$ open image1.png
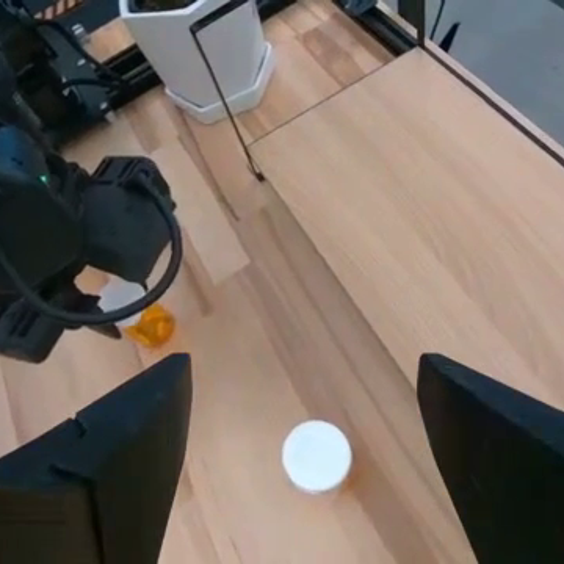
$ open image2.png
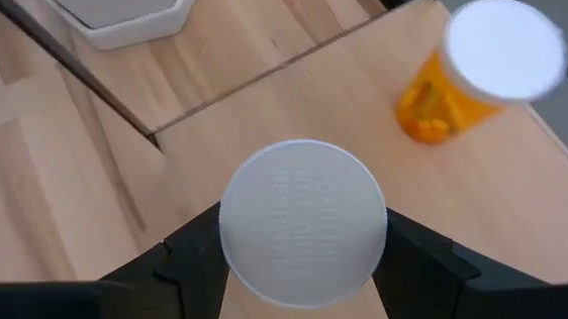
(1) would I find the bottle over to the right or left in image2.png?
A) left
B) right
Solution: B
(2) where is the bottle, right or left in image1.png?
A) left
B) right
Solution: A
